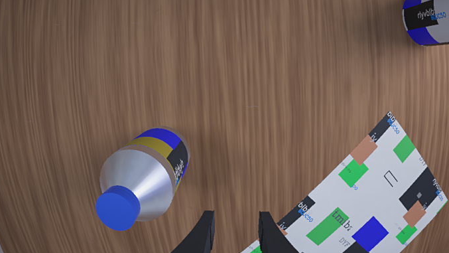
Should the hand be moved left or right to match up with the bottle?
Left, judging by the image.
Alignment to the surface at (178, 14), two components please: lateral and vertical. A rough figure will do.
Slide 7 centimetres to the left and 14 centimetres up.
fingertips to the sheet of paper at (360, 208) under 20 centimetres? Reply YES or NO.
NO
